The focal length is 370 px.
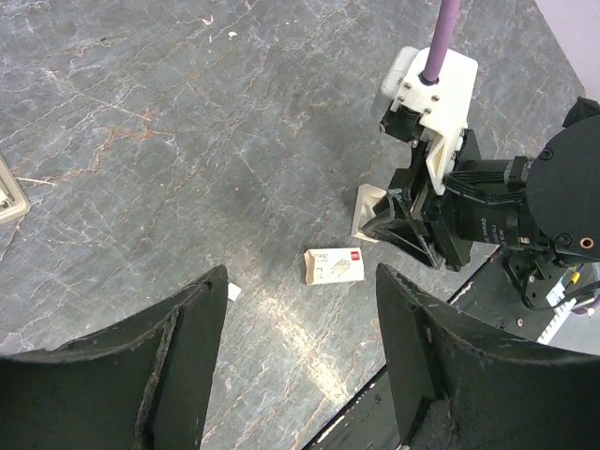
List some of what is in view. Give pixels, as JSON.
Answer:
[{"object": "tiny white scrap", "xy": [232, 292]}]

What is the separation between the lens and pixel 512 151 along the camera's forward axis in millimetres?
487

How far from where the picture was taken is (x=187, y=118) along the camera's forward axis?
0.323 m

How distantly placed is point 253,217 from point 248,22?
0.657ft

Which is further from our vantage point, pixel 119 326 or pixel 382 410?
pixel 382 410

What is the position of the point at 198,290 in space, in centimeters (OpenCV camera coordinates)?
(-3.3, 2.0, 11.4)

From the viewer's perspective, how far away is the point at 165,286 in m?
0.293

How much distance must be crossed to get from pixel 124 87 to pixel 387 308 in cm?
29.4

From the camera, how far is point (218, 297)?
135 millimetres

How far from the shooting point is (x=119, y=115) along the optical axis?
302 mm

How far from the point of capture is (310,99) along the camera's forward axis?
377mm

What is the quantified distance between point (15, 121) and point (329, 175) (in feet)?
0.859

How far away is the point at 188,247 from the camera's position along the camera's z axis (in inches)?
12.01

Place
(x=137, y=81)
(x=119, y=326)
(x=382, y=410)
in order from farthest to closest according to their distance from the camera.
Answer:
1. (x=382, y=410)
2. (x=137, y=81)
3. (x=119, y=326)

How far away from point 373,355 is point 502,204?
0.651 ft

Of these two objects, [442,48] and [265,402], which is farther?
[265,402]

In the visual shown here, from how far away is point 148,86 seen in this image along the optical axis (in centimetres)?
31.5

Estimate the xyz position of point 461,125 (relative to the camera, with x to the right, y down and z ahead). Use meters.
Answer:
(0.093, -0.060, 0.217)
